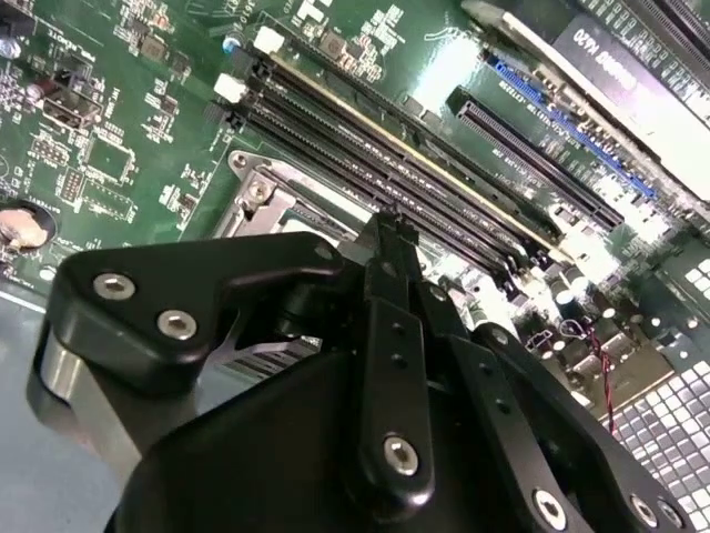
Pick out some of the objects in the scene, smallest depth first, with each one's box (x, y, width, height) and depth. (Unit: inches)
- black RAM slot: [449, 91, 174, 140]; 6.2 in
- black RAM slot: [274, 21, 287, 218]; 6.3 in
- black RAM slot: [247, 108, 258, 166]; 6.6 in
- black RAM slot: [273, 69, 256, 186]; 6.8 in
- black RAM slot: [263, 88, 264, 176]; 7.0 in
- green motherboard: [0, 0, 687, 294]; 7.1 in
- metal mesh panel: [615, 362, 95, 171]; 7.6 in
- red wire: [589, 331, 27, 102]; 8.9 in

